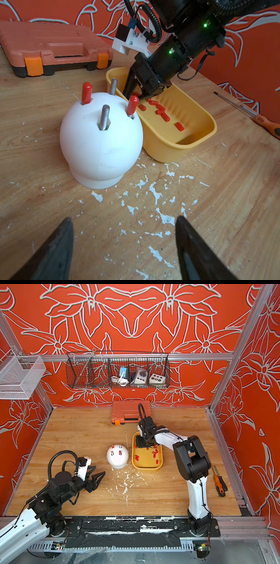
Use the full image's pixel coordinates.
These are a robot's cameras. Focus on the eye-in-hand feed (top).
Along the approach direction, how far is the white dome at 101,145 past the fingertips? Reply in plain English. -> Measured along the approach axis, the fingertips are short of the white dome at 101,145 by 9.1 centimeters.
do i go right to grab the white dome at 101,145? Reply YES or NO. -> NO
